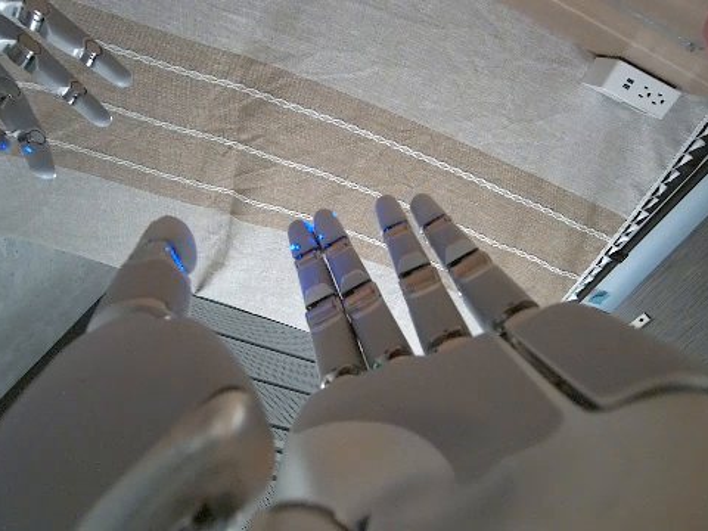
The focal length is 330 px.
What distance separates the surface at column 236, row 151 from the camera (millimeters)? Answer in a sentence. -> The depth of the surface at column 236, row 151 is 738 mm.
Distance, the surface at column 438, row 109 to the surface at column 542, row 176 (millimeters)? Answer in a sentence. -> Between the surface at column 438, row 109 and the surface at column 542, row 176, the distance is 272 mm.
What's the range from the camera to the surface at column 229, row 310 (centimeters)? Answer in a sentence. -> The surface at column 229, row 310 sits 187.2 cm from the camera.
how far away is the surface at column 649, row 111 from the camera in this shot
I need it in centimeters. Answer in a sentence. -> The camera sees the surface at column 649, row 111 at a depth of 61.7 cm.
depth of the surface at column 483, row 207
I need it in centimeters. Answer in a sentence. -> The surface at column 483, row 207 has a depth from the camera of 77.3 cm.
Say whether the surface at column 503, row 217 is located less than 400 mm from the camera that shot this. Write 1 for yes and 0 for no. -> 0
